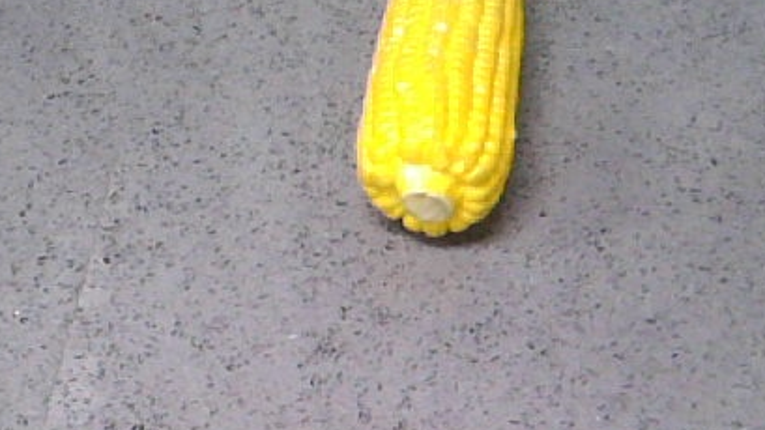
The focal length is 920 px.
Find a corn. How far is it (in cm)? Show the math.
Position in the image: (444, 86)
Endpoints: (370, 68), (517, 80)
Apparent span = sqrt((517 - 370)^2 + (80 - 68)^2) = 147 px
Actual span: about 5.0 cm
Distance from the camera = focal length * actual span / apparent span = 920 * 5.0 / 147 = 31.3 cm
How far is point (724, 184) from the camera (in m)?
0.329
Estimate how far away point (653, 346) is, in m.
0.294
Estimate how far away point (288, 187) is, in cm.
33.3
